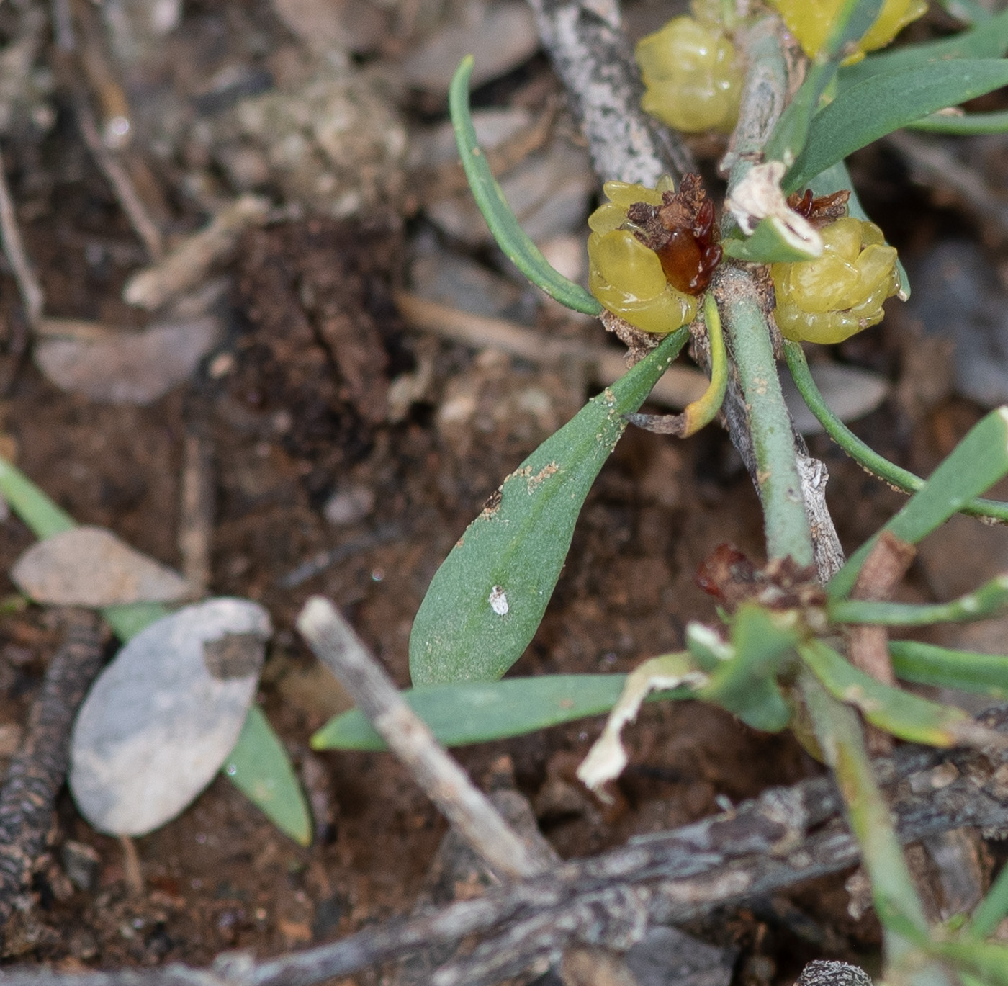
How far is the dead stem fragment at <416, 743> away from the yellow fleshy fruit at <632, 263> (inches)? Number only. 1.4
Work out how long the dead stem fragment at <416, 743> is. Give it in inches. Number only. 0.8
Width of the dead stem fragment at <416, 743> please. Give it in inches. Number only. 0.1
Let me know the depth of the yellow fleshy fruit at <632, 263>. Give it in inches. Number only. 3.7
